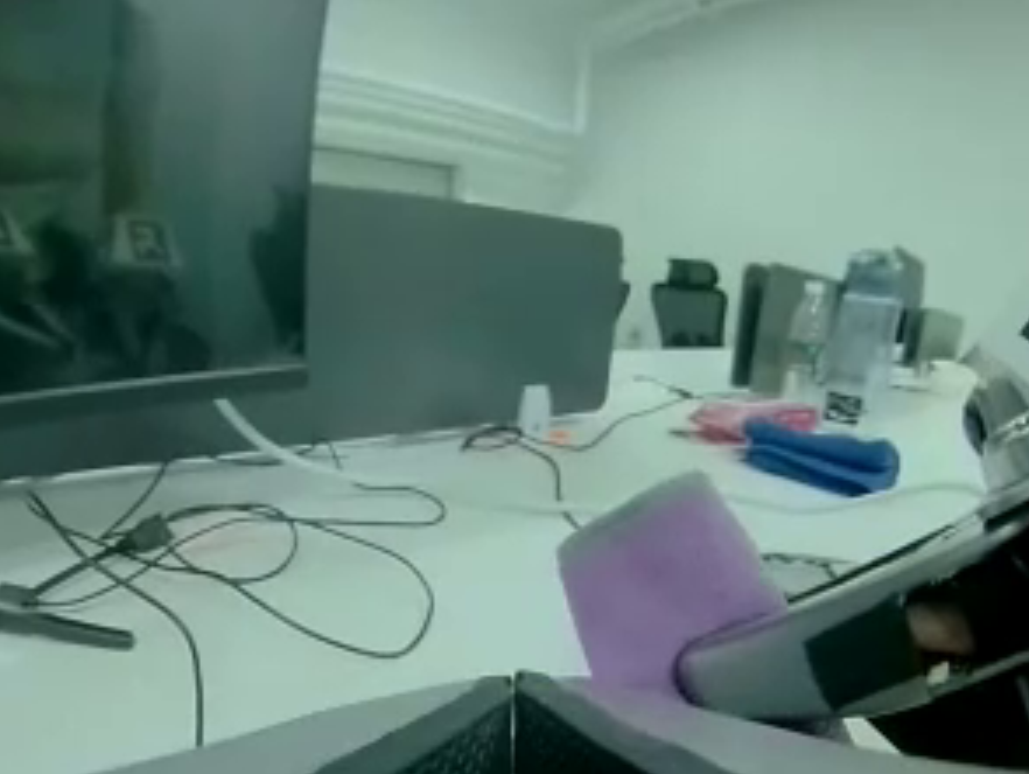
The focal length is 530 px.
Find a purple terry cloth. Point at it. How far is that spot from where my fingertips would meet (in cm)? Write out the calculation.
Where the fingertips would meet: at (535, 658), depth ≈ 11.0 cm
Purple terry cloth: at (670, 569), depth ≈ 16.4 cm
Forward = object depth - fingertip depth = 16.4 - 11.0 = 5.4 cm
Right of the fingertips ≈ 4.7 cm
Down from the fingertips ≈ -0.3 cm
Distance = sqrt(forward^2 + right^2 + down^2) = sqrt(5.4^2 + 4.7^2 + (-0.3)^2) = 7.2 cm
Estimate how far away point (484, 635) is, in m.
0.260
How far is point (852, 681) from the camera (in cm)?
10.5
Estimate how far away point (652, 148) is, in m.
3.243
